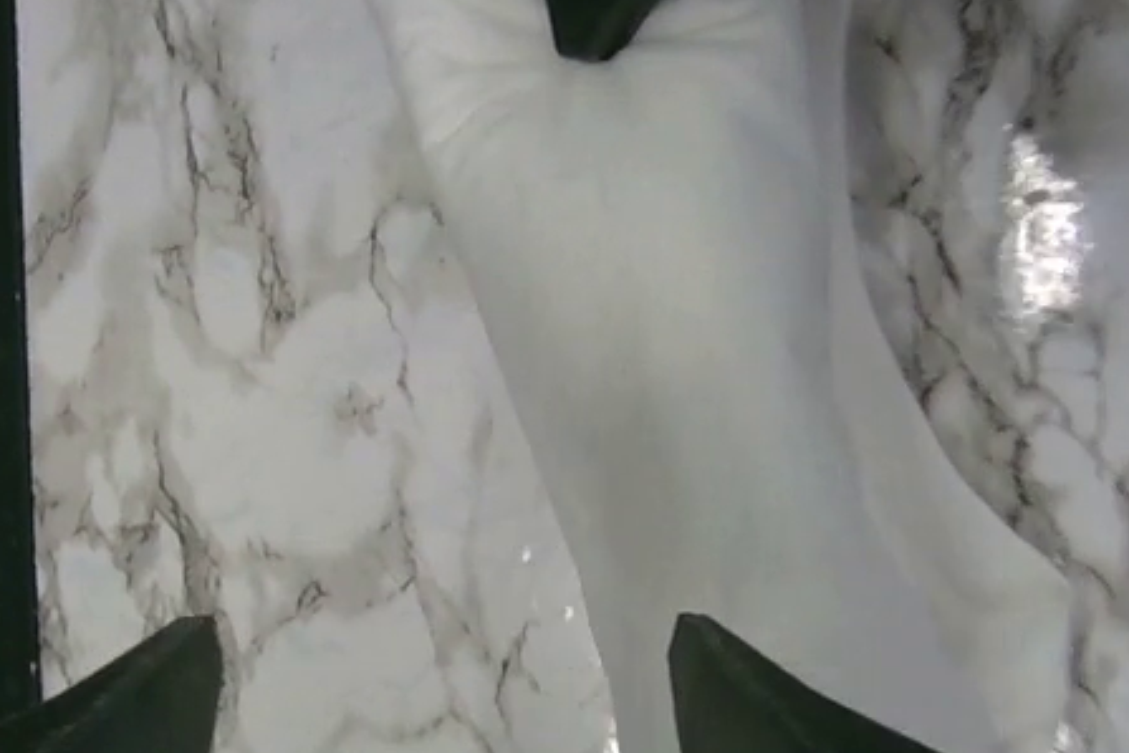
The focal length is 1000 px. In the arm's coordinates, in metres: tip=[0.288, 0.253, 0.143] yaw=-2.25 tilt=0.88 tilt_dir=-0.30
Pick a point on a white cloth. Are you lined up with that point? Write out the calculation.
White cloth: at (637, 203)
Spot straight below the gripper: (601, 572)
Gap right in the picture ≈ 0.010 m
Gap up in the picture ≈ 0.079 m
Picture right, in the arm's axes = (cos(yaw), sin(yaw)) = (cos(-2.25), sin(-2.25)) = (-0.628, -0.778)
Picture up, in the arm's axes = (-sin(yaw), cos(yaw)) = (0.778, -0.628)
Move = gap right × picture right + gap up × picture up = 0.010 × (-0.628, -0.778) + 0.079 × (0.778, -0.628) = (0.055, -0.057) m
Target = tip + move = (0.288, 0.253) + (0.055, -0.057) = (0.343, 0.196) m
Distance to move = √(0.055² + (-0.057)²) = 0.079 m
Lined up (within 0.02 m)? 0.079 ≥ 0.02, so no
